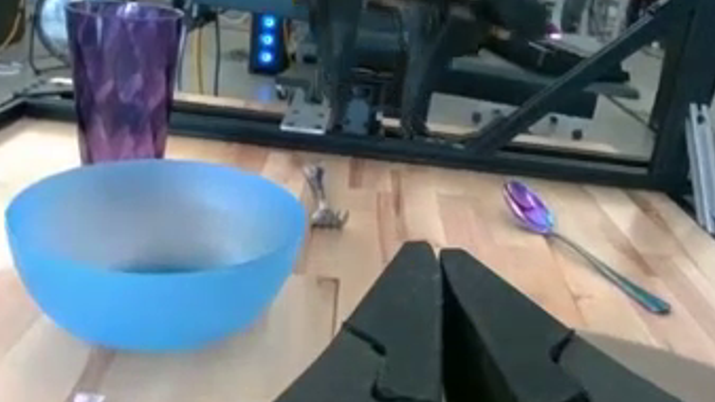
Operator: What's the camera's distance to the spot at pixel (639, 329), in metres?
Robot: 0.399
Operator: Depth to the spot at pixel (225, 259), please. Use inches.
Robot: 16.0
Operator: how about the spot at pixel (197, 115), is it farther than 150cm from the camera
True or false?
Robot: false
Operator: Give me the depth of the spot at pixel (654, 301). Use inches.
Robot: 16.6
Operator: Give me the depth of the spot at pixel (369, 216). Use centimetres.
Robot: 49.1
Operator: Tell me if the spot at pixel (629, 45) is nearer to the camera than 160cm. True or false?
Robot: true
